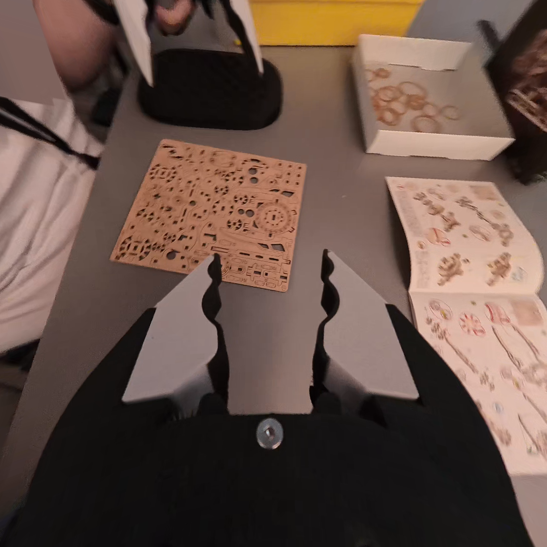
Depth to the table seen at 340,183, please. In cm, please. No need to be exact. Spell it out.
Twenty-eight centimetres.
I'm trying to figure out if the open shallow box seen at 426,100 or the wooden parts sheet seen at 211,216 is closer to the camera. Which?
The wooden parts sheet.
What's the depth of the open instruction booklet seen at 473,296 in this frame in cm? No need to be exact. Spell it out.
Twenty-four centimetres.
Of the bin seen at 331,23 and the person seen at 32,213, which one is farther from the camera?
The bin.
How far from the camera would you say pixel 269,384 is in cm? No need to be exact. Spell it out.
Twenty centimetres.
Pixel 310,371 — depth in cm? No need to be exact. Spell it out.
Twenty-one centimetres.
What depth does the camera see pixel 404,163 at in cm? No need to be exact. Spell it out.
Thirty centimetres.
